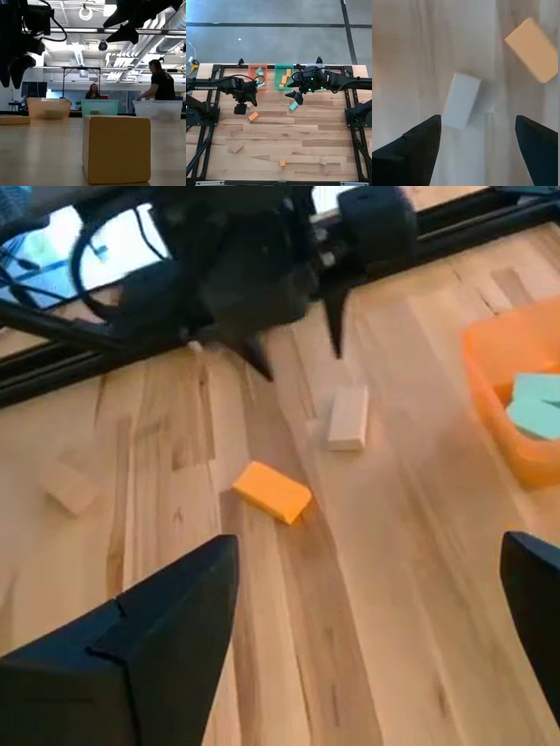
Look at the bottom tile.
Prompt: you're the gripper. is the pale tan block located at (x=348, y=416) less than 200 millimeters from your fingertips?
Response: no

